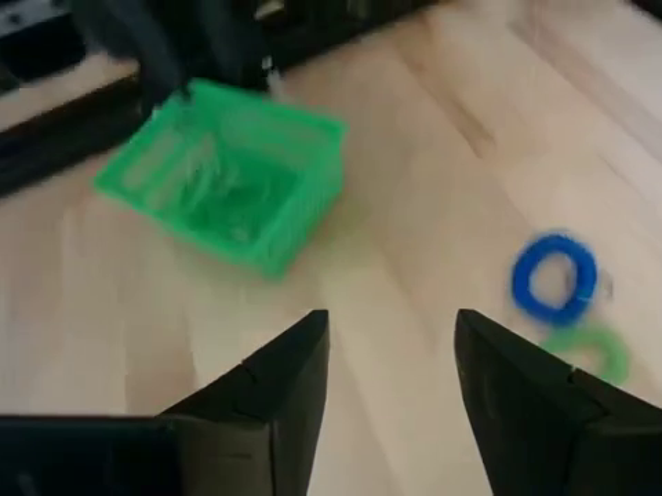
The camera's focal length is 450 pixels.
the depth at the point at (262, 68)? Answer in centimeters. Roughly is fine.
about 40 cm

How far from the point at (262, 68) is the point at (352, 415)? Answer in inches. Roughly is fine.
about 12 in

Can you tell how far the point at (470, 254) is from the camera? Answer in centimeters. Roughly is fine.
about 28 cm

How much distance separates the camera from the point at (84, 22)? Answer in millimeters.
about 212 mm

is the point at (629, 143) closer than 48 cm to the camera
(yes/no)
yes

